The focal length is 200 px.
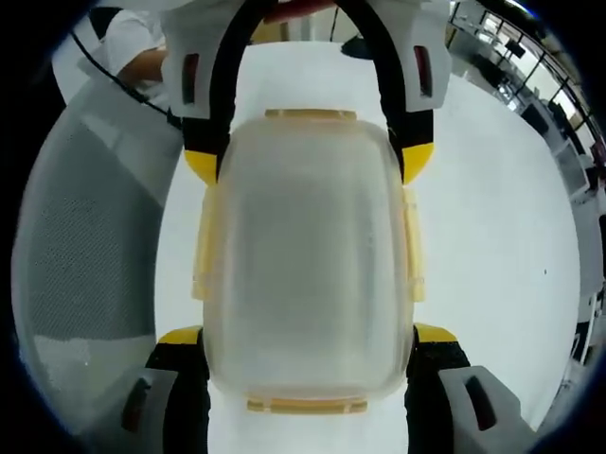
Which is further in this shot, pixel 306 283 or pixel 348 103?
pixel 348 103

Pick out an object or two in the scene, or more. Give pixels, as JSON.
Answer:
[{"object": "container", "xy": [308, 255]}, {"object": "chair", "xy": [85, 236]}]

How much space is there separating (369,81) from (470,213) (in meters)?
0.24

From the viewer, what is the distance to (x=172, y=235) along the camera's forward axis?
170 mm

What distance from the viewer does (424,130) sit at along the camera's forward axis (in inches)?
3.06

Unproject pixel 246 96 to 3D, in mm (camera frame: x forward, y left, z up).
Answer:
(221, 82, 188)

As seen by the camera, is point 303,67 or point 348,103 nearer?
point 348,103

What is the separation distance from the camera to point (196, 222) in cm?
17.4

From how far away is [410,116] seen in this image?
7.2 centimetres

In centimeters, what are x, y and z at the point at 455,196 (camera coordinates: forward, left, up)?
(18.4, -17.5, 4.3)

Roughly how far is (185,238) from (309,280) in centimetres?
13.5

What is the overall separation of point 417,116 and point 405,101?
0.035 ft

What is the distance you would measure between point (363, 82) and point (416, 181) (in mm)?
182

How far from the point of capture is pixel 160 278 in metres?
0.16

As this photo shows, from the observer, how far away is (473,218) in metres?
0.18

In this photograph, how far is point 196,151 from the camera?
9.8 centimetres

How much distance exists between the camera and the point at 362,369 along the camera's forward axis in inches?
3.56
